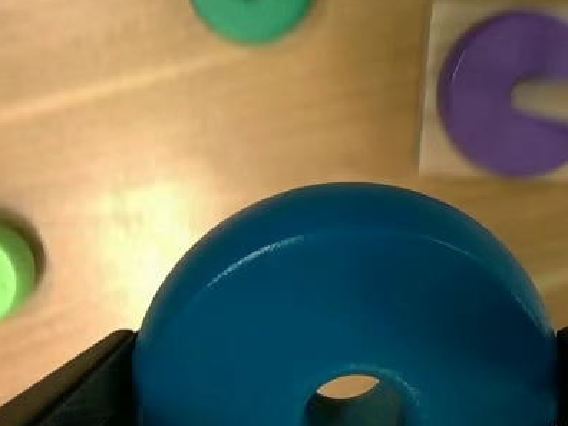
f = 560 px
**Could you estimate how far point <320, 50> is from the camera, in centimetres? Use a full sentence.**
Point <320, 50> is at a depth of 27.1 cm.

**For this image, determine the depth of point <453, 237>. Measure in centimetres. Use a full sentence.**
Along the camera's viewing axis, point <453, 237> is 7.8 cm out.

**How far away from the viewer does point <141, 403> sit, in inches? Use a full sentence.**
Point <141, 403> lies at roughly 3.3 in from the camera.

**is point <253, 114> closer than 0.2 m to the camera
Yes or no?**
No.

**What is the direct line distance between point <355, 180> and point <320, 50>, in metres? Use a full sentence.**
As the crow flies, point <355, 180> to point <320, 50> is 0.068 m.

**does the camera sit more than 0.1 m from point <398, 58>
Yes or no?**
Yes.

